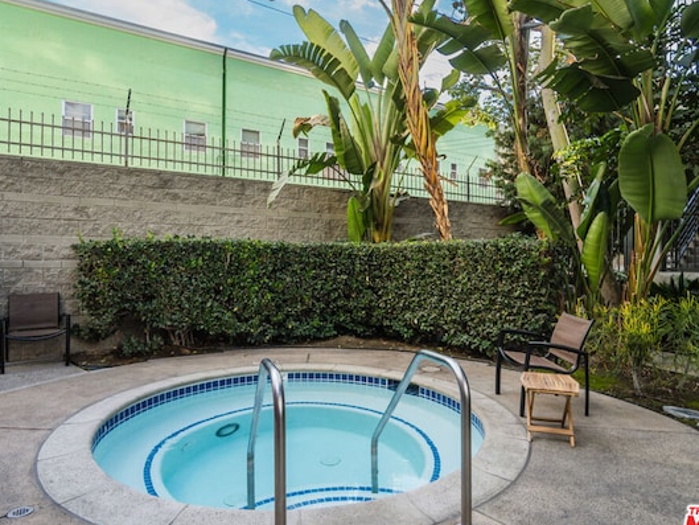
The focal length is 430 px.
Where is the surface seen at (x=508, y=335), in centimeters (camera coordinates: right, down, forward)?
(215, 100, 598)

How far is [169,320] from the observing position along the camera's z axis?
604 centimetres

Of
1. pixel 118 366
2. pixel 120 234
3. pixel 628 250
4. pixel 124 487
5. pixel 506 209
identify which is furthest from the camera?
pixel 506 209

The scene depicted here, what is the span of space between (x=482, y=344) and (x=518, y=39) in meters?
4.87

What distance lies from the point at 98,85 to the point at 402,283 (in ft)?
29.0

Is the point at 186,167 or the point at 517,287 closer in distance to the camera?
the point at 517,287

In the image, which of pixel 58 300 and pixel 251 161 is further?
pixel 251 161

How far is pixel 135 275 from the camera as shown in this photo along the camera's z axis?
5.82m

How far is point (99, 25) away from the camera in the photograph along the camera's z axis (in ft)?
33.2

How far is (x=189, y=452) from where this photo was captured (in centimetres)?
380

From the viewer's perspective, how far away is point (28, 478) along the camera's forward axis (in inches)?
99.8

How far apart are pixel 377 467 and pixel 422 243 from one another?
12.8 feet

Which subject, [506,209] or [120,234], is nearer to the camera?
[120,234]

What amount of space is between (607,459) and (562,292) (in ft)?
10.1

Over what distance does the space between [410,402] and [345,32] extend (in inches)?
248

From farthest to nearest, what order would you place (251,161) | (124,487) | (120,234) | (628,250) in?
(251,161) → (628,250) → (120,234) → (124,487)

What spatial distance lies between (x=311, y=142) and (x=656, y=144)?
978 centimetres

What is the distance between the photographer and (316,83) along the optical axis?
43.7 ft

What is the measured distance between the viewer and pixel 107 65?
1022 cm

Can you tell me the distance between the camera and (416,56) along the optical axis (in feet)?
22.4

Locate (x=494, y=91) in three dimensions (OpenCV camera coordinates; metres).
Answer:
(3.34, -3.94, 10.20)

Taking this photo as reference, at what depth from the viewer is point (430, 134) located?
7.01m

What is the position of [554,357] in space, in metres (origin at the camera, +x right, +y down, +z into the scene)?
(2.28, 1.07, 4.94)
